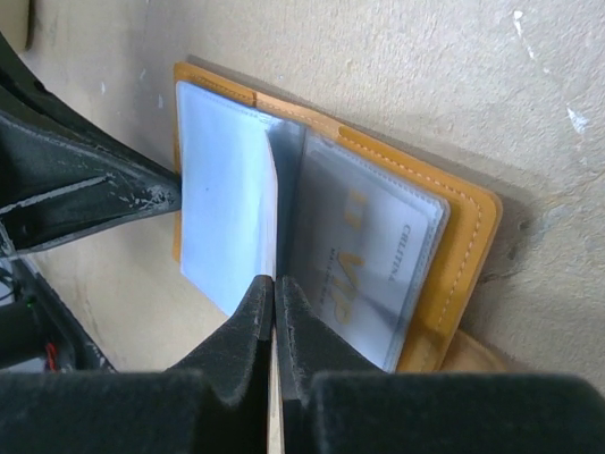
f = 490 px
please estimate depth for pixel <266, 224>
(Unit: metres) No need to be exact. 0.18 m.
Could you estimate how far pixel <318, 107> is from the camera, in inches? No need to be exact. Looks like 7 in.
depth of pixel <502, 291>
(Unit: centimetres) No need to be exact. Maybe 13 cm.
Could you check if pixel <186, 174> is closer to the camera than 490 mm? yes
